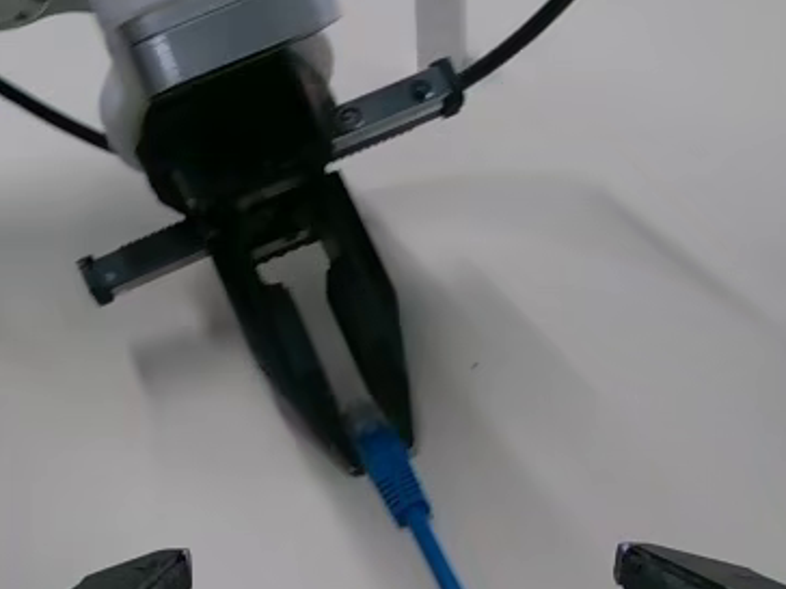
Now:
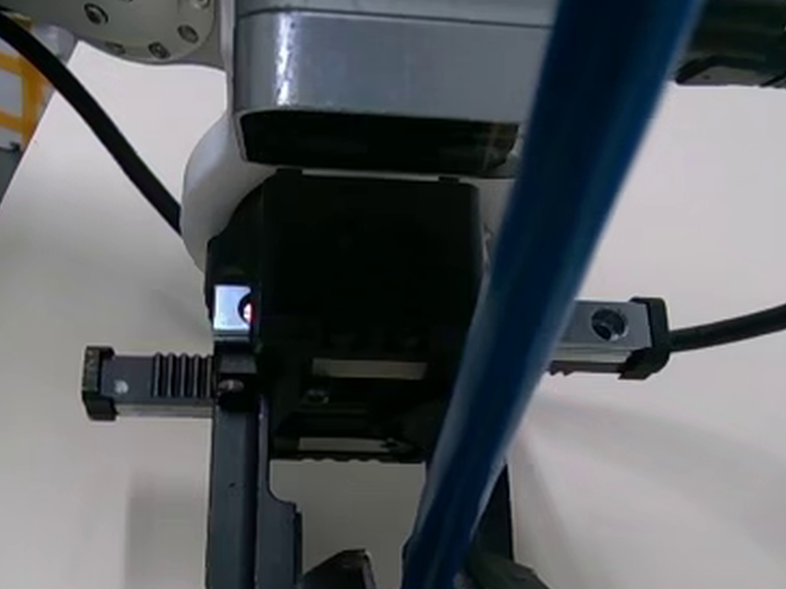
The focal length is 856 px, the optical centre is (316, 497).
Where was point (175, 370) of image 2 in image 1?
moved
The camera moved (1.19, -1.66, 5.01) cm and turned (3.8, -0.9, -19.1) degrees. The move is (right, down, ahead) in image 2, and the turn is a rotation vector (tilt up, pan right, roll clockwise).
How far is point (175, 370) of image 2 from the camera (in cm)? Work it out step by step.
Match in image 1: it moved, so can't triangulate
Depth ≈ 15.1 cm
